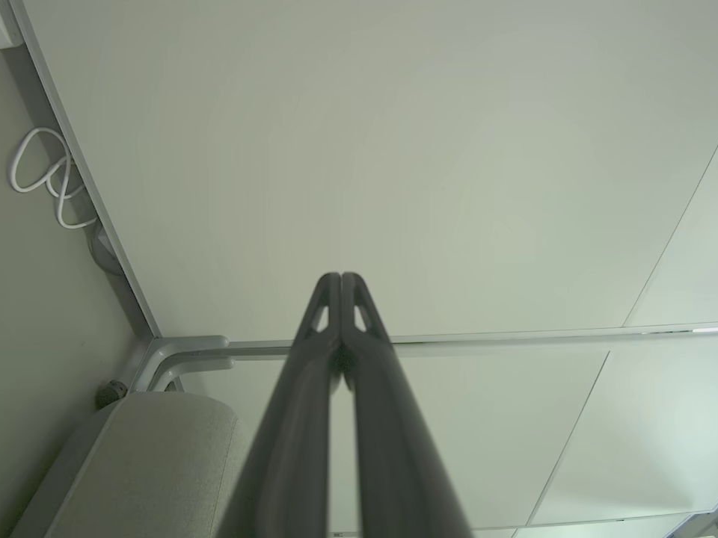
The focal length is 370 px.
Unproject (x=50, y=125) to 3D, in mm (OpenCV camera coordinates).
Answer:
(-576, -269, 640)

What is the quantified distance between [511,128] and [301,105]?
0.364 meters

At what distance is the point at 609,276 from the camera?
2.746 ft

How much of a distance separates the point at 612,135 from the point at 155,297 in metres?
0.983

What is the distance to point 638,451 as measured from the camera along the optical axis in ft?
4.075

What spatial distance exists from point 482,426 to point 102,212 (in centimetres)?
114.3

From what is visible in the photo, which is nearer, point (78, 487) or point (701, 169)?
point (78, 487)

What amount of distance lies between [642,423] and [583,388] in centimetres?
30.4

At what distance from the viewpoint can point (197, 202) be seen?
68.8cm

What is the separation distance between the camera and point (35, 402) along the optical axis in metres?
0.598

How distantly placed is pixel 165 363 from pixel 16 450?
1.237 ft

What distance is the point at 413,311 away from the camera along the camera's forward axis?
34.48 inches

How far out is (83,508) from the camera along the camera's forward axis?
498 millimetres

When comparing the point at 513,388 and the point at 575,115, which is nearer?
the point at 575,115

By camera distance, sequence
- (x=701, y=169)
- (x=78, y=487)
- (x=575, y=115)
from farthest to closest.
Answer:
1. (x=701, y=169)
2. (x=575, y=115)
3. (x=78, y=487)

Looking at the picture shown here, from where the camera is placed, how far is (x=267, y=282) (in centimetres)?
81.0

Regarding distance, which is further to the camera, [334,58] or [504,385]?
[504,385]

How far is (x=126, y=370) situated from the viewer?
869 mm

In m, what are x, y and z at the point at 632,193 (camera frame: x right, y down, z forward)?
(0.537, -0.150, 0.713)

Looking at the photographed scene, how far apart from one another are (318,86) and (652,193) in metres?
0.677

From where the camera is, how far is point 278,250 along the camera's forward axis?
0.761 m

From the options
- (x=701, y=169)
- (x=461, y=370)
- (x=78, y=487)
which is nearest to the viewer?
(x=78, y=487)

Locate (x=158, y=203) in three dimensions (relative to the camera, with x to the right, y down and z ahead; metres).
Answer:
(-0.385, -0.126, 0.686)
